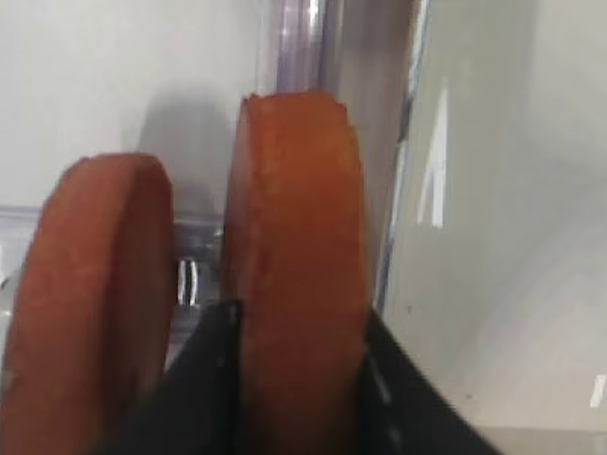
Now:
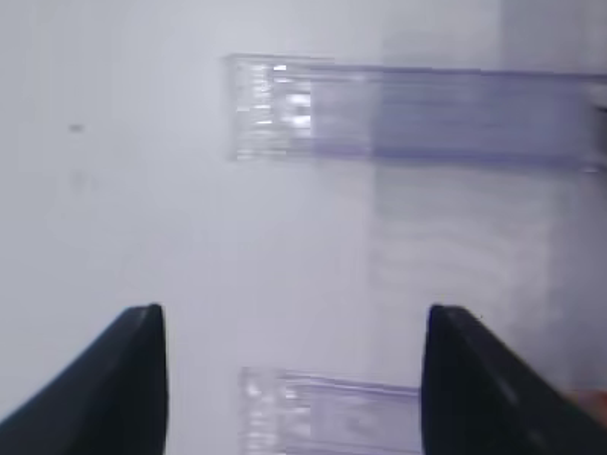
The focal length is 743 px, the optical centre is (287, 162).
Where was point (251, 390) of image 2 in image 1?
out of view
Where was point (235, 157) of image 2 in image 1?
out of view
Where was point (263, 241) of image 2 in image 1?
out of view
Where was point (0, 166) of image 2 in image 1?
out of view
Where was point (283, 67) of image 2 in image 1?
out of view
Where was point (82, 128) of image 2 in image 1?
out of view
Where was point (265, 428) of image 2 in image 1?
out of view
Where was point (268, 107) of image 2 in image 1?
out of view
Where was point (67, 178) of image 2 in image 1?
out of view
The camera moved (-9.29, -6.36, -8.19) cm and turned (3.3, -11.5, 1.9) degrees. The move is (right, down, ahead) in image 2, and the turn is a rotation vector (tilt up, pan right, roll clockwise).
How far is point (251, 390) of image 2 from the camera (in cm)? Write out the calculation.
Match in image 1: out of view, so can't triangulate
Depth ≈ 30.5 cm
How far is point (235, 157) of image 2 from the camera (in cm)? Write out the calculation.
Match in image 1: out of view, so can't triangulate
Depth ≈ 28.6 cm
